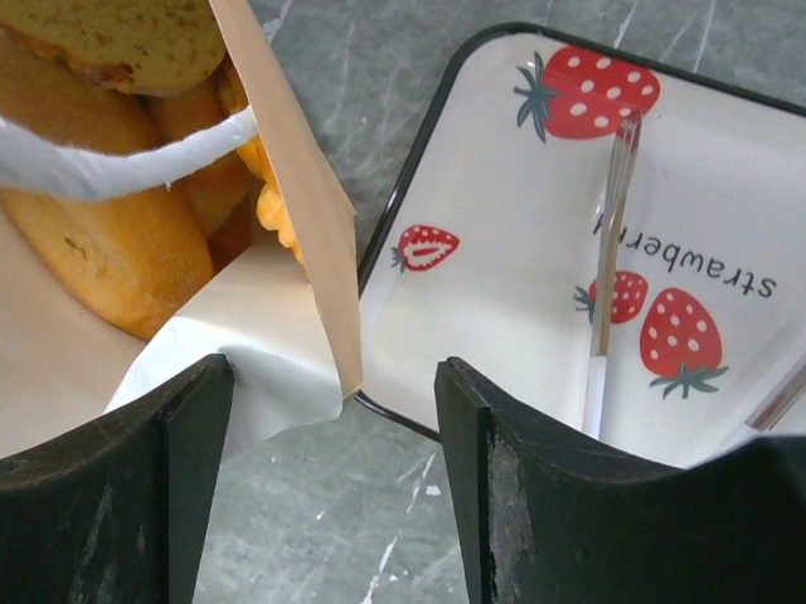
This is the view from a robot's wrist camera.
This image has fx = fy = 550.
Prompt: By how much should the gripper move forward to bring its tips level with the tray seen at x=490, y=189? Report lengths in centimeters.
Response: 20.3 centimeters

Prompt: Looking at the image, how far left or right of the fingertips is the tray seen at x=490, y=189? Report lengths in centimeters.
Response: right by 9.4 centimeters

